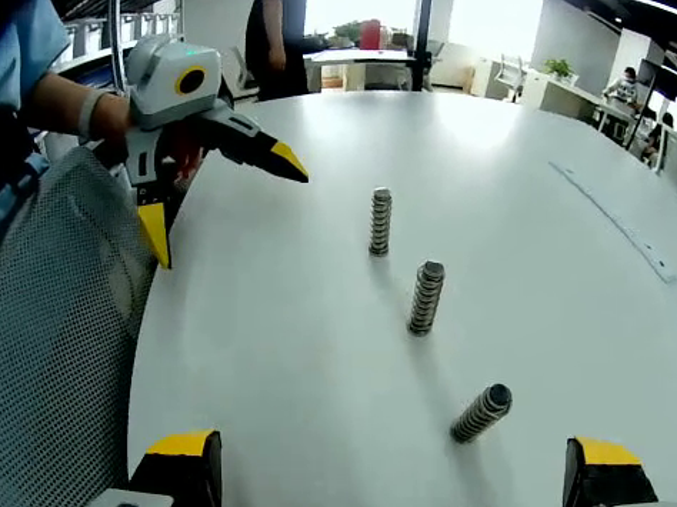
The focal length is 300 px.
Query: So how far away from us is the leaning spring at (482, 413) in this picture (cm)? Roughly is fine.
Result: approximately 11 centimeters
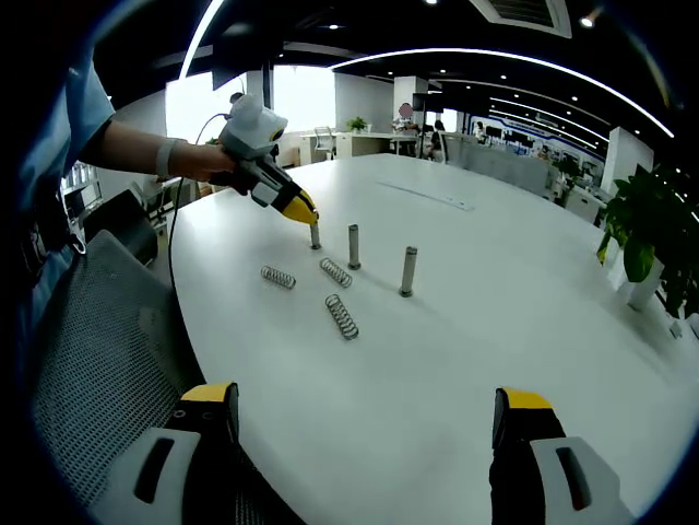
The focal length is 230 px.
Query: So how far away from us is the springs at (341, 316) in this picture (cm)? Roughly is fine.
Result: approximately 22 centimeters
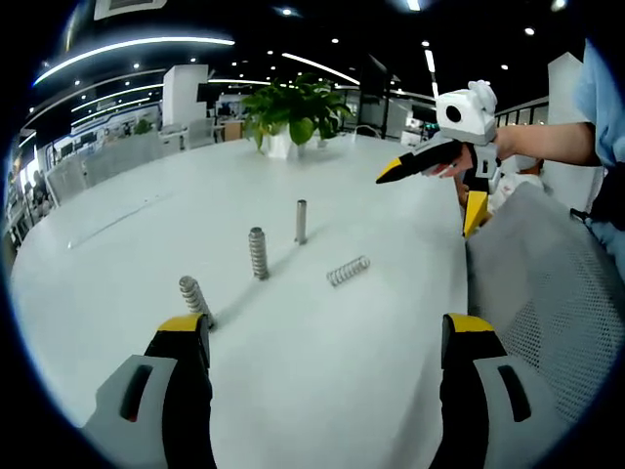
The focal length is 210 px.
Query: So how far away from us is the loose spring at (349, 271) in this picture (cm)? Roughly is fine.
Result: approximately 22 centimeters
